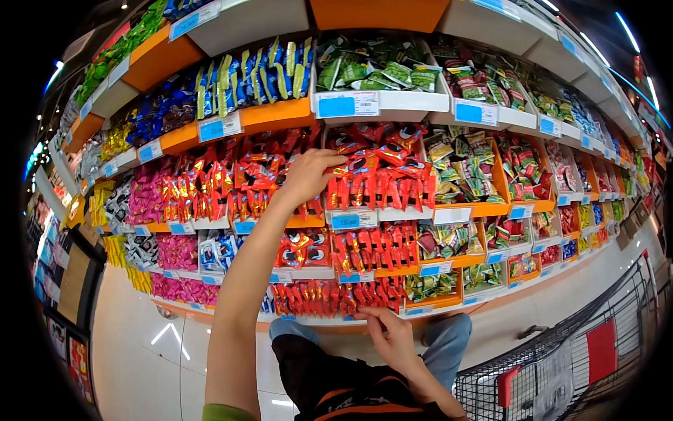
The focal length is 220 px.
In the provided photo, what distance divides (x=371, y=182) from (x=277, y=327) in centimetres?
56.3

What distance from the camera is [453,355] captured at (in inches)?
19.24

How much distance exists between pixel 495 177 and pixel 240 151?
0.636 meters

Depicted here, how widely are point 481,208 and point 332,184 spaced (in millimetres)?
326

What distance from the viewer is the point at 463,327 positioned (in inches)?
22.41

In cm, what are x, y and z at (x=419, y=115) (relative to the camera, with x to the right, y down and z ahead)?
(12.9, -18.4, 37.7)

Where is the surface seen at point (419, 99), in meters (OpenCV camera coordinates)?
(0.103, -0.170, 0.291)

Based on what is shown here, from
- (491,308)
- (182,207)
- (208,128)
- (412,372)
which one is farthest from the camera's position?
(491,308)

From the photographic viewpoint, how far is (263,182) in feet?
1.330

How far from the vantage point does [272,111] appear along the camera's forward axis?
0.292 metres

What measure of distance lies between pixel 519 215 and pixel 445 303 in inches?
16.31

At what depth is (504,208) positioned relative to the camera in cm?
41.9

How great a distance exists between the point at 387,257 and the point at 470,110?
0.374 m

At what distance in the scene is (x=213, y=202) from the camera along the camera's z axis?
0.390 metres

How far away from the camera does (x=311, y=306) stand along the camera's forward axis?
0.625m

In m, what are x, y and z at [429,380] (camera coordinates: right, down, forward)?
(0.128, 0.286, 0.259)

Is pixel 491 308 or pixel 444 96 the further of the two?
pixel 491 308

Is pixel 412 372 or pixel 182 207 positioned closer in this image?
pixel 412 372

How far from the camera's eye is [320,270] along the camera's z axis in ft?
1.717

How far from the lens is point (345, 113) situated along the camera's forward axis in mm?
295

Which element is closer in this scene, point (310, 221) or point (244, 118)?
point (244, 118)

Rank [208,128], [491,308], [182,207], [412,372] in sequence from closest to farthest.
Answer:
[412,372] → [208,128] → [182,207] → [491,308]

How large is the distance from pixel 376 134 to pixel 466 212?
0.864 ft
